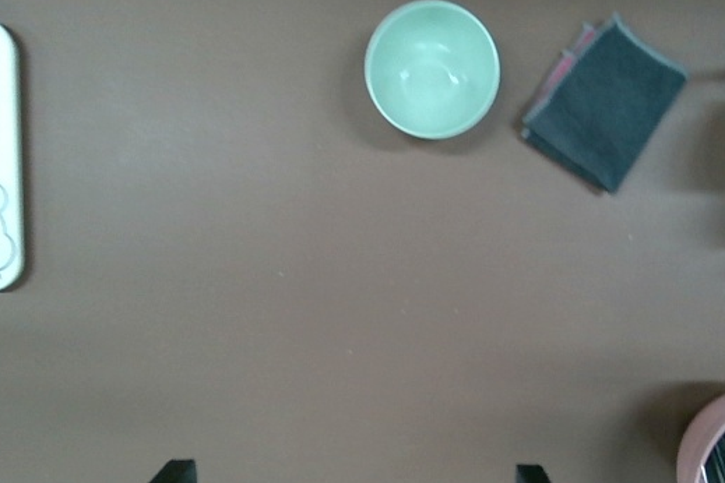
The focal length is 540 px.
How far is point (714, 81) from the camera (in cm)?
54.3
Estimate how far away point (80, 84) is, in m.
0.533
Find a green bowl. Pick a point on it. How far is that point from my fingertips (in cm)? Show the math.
Where the fingertips would meet: pixel (360, 476), depth ≈ 16.4 cm
Green bowl: pixel (430, 60), depth ≈ 52.3 cm
Ahead = object depth − fingertip depth = 52.3 − 16.4 = 35.9 cm
Right of the fingertips ≈ 4.5 cm
Down from the fingertips ≈ -27.3 cm
Total distance = √(ahead² + right² + down²) = √(35.9² + 4.5² + (-27.3)²) = 45.3 cm
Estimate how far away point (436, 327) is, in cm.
56.4
